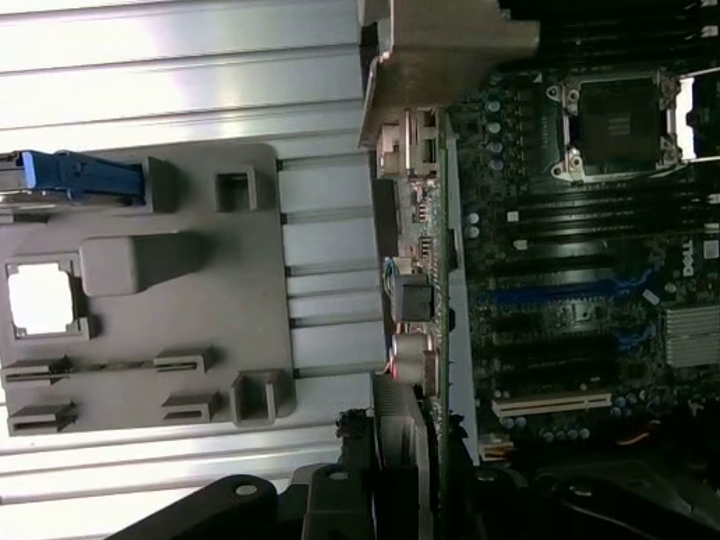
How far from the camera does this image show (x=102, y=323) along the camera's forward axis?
41.4 cm

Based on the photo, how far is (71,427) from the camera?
421mm

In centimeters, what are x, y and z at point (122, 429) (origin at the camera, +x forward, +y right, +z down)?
(42.2, -18.2, 12.2)

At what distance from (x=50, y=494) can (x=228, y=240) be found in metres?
0.250

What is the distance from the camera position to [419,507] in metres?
0.117

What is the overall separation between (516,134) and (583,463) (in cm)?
24.2

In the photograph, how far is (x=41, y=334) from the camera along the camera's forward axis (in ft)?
1.319

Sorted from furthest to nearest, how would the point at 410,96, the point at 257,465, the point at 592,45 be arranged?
the point at 257,465
the point at 592,45
the point at 410,96

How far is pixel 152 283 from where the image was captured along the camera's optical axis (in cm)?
30.0

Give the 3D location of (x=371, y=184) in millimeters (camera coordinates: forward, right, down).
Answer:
(398, 9, -62)

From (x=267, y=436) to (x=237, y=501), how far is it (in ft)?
1.153

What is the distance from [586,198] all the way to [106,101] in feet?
1.175

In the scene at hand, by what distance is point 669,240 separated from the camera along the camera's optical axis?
15.72 inches

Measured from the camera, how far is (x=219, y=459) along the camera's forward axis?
0.432 m

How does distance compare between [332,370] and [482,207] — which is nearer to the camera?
[482,207]

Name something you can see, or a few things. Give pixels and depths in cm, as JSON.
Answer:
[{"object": "gpu", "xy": [419, 295], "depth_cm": 13.5}]

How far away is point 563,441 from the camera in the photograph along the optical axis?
1.342ft

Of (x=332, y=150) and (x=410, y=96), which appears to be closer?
(x=410, y=96)
